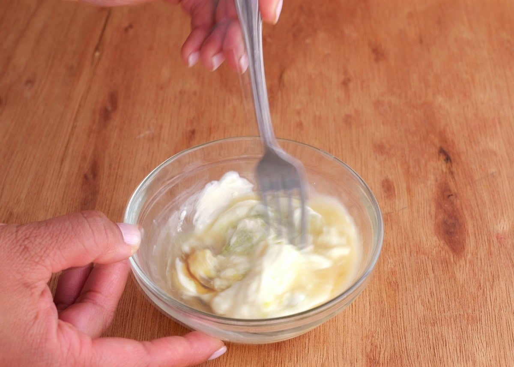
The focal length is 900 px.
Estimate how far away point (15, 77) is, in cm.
60.6
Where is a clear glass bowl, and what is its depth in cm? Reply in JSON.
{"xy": [243, 161], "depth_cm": 51.5}
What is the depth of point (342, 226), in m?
0.48
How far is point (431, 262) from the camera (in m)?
0.49
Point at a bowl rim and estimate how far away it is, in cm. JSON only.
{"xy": [259, 320], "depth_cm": 40.5}
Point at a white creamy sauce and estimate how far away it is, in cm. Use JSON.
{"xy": [261, 255], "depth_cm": 46.1}
